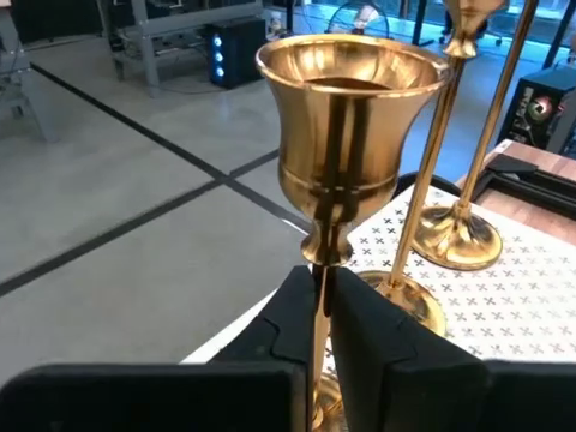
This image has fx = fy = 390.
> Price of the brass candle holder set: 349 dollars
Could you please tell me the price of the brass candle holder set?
The brass candle holder set costs 349 dollars.
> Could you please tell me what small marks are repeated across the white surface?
Small dark crosses
> Estimate the real-world distance between the point near (346, 143) and pixel (383, 151).
About 9 mm apart.
> I need to know which of the point near (346, 143) and pixel (421, 195) is farther from the camera.
Pixel (421, 195).
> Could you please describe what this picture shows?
A black gripper is around the stem of a shiny gold cup-topped holder, with other gold stands on a patterned white surface and a grey floor beyond.
> Tell me: pixel (319, 307) or pixel (142, 157), which is nearer the camera?
Pixel (319, 307), I think.
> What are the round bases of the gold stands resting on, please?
A white patterned surface
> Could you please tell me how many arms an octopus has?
An octopus has eight arms.
